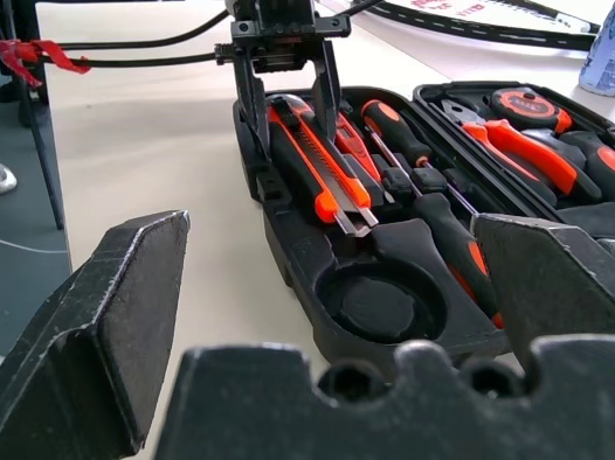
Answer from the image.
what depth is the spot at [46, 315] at about 60 millimeters
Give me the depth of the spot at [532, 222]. about 84 millimeters
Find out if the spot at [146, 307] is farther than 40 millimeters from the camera yes
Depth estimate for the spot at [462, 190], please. about 271 millimeters
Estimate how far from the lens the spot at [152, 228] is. about 82 millimeters
